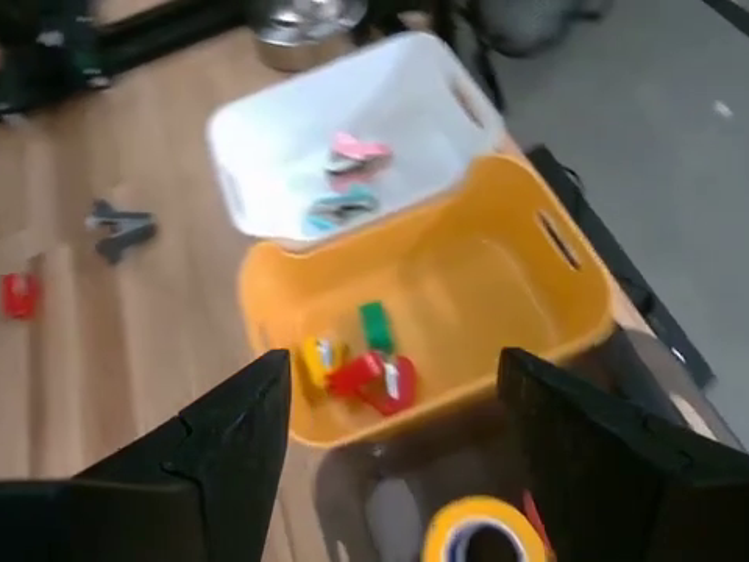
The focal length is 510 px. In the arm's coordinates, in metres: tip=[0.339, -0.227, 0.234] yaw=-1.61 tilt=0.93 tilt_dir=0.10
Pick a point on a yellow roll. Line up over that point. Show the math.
Yellow roll: pixel (486, 537)
Going straight down, the gripper lands at: (442, 513)
Error right in the image ≈ 0.023 m
Error up in the image ≈ -0.017 m
Image right, in the arm's axes = (cos(yaw), sin(yaw)) = (cos(-1.61), sin(-1.61)) = (-0.039, -0.999)
Image up, in the arm's axes = (-sin(yaw), cos(yaw)) = (0.999, -0.039)
Move = error right × image right + error up × image up = 0.023 × (-0.039, -0.999) + (-0.017) × (0.999, -0.039) = (-0.018, -0.022) m
New position = tip + move = (0.339, -0.227) + (-0.018, -0.022) = (0.321, -0.249) m
Length of the move = √((-0.018)² + (-0.022)²) = 0.028 m
Lined up before the move (within 0.02 m)? 0.028 ≥ 0.02, so no
